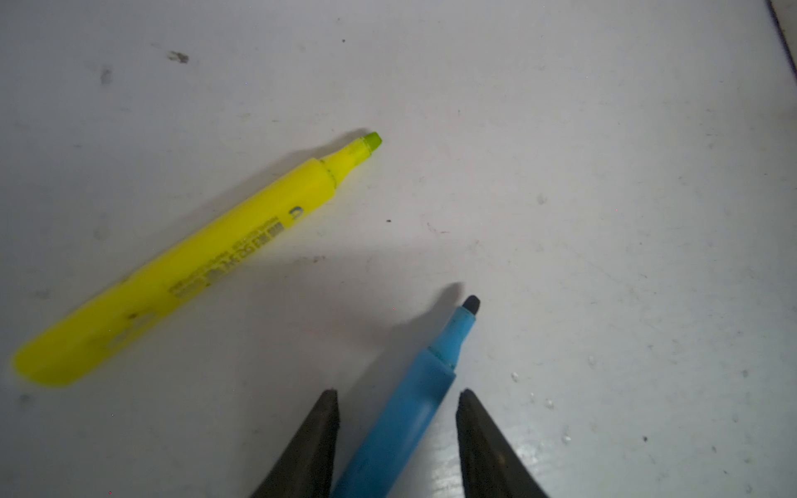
### Determine the left-right offset of the uncapped yellow pen at 207,259 from the fingertips. Roughly is fine. Reply in plain English.
Approximately 6 centimetres to the left.

### What's the spacing between the jaw tips and the blue pen at 448,340? Roughly is fine. Reply in plain English.
Around 3 centimetres, I'd say.

### Determine the vertical component, in the gripper camera image, of the uncapped yellow pen at 207,259's offset from the gripper's pointing line. Roughly is fine. Reply in plain English.
Moving 5 centimetres up aligns it.

